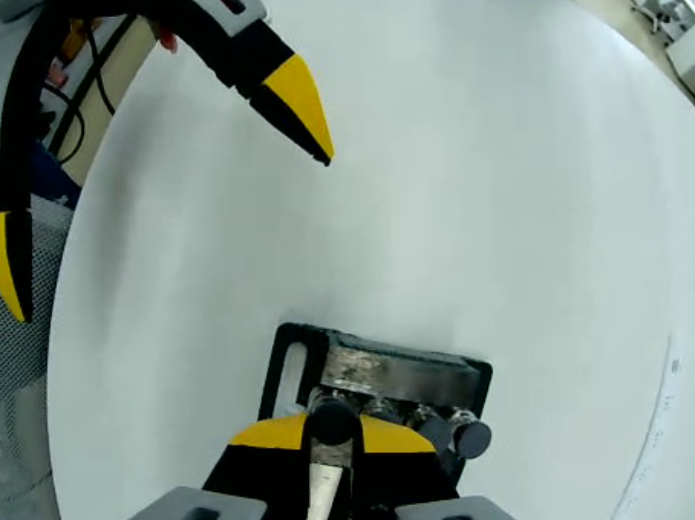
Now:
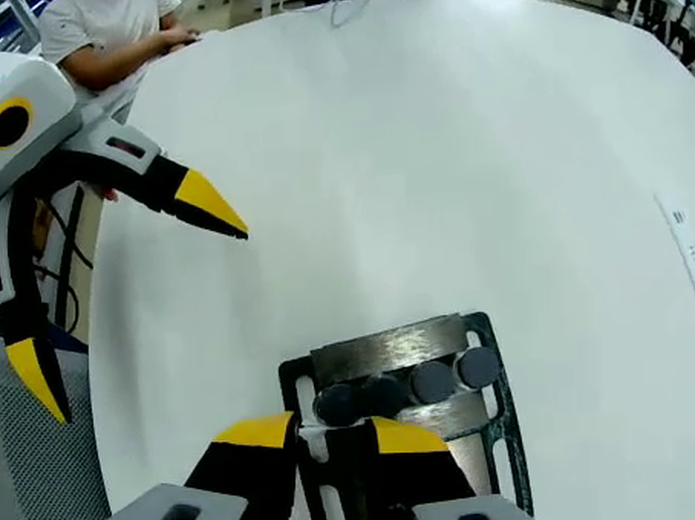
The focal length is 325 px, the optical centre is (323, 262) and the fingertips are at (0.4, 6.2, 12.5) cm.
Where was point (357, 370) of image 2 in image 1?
[362, 384]
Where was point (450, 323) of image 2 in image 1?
[468, 379]
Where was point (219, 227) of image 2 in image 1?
[301, 138]
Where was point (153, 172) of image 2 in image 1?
[246, 38]
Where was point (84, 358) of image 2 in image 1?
[68, 215]
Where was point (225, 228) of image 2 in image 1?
[308, 143]
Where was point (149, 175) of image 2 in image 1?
[239, 40]
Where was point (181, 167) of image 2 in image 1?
[285, 47]
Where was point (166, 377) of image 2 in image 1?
[155, 278]
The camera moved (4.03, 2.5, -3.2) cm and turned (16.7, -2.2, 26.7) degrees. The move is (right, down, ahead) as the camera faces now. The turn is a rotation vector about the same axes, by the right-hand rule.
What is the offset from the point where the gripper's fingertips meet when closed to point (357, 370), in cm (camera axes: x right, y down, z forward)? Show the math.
In image 1: (362, 384)
Lens distortion: small
Without the rotation = (362, 384) rotated by (-16.7, 2.2, -26.7) degrees = (465, 465)
Parallax in x = 465 - 357 = 108 px
Pixels from centre = 465 - 323 = 142 px
Depth = (focal length × move right - pixels from centre × move ahead) / parallax = (325 × 4.03 - 142 × (-3.2)) / 108 = (1309.75 - (-454.4)) / 108 = 1764.15 / 108 = 16.3 cm
Right of the camera ≈ 1.8 cm
Down from the camera ≈ 5.7 cm
From the fingertips = (right, down, depth) - fingertips = (1.8, 5.7, 16.3) - (0.4, 6.2, 12.5) = (1.4, -0.5, 3.8) cm
Between the fingers? no
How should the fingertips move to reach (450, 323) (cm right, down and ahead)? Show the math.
In image 1: (468, 379)
Lens distortion: too large to triangulate
Depth by eye ≈ 15.8 cm
Right of the camera ≈ 6.6 cm
Down from the camera ≈ 3.2 cm
From the fingertips = (right, down, depth) - fingertips = (6.6, 3.2, 15.8) - (0.4, 6.2, 12.5) = (6.2, -3.0, 3.3) cm
Between the fingers? no
